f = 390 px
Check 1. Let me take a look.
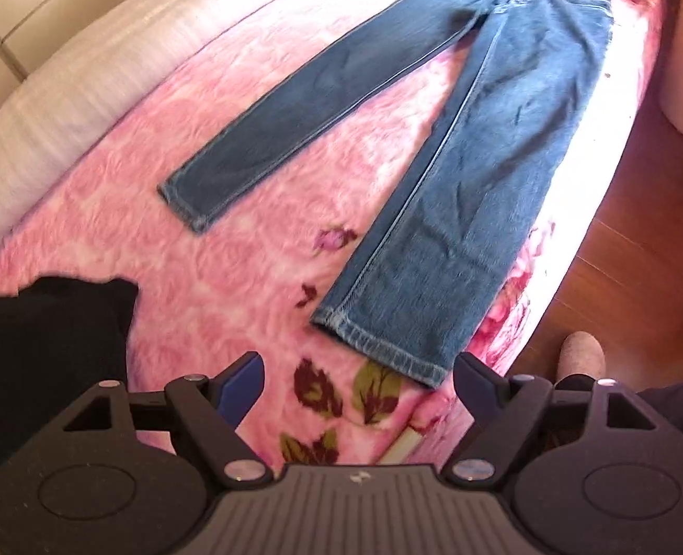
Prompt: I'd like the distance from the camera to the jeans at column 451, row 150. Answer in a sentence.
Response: It's about 46.6 cm away.

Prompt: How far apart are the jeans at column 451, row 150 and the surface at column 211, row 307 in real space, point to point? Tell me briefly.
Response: Estimated: 35.7 cm.

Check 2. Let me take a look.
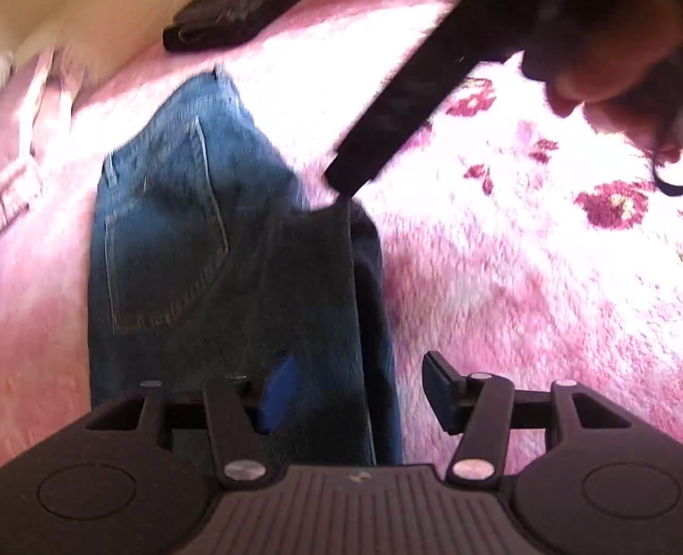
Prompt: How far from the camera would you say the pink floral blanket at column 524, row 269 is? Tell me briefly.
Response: Roughly 20.1 cm.

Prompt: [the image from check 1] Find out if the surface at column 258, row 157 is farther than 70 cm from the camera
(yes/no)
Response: No

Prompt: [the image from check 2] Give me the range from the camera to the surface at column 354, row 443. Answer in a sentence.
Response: It's roughly 16.4 cm from the lens.

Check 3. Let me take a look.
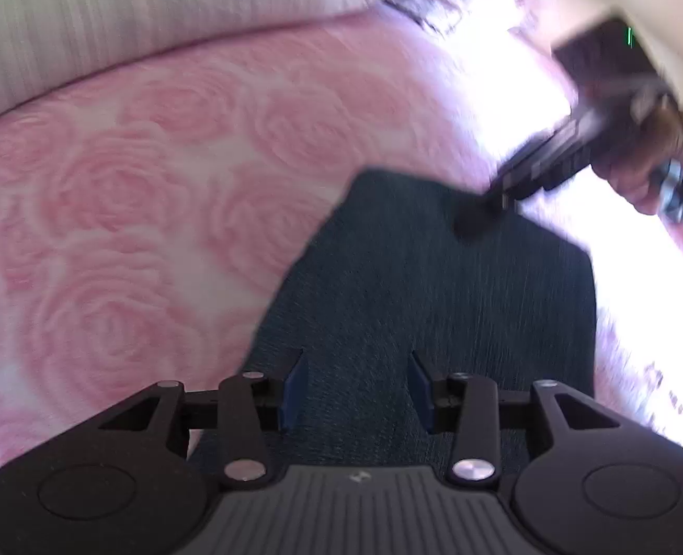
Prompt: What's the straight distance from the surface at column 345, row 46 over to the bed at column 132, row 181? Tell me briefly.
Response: About 39.1 cm, straight-line.

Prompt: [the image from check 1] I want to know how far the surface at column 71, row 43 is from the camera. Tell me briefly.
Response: About 81.4 cm.

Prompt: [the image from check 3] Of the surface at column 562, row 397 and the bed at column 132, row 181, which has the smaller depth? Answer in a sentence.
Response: The surface at column 562, row 397 is nearer the lens.

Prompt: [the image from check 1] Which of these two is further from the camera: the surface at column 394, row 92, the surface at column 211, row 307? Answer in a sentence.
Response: The surface at column 394, row 92 is the farther one.

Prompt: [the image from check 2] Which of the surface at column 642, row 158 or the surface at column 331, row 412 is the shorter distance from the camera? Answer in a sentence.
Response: It's the surface at column 331, row 412.

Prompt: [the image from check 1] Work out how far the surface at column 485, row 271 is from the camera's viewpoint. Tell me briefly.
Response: Around 38.6 cm.

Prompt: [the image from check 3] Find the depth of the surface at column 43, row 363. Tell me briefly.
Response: 19.7 cm, roughly.

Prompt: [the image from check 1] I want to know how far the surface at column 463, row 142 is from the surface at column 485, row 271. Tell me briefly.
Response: 18.9 cm

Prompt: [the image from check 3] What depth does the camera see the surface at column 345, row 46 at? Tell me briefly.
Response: Close to 51.2 cm.

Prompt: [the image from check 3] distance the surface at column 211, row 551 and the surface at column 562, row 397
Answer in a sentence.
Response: The distance is about 8.5 cm.

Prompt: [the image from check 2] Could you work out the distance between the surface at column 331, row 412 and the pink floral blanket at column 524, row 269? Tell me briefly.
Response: Estimated: 13.0 cm.

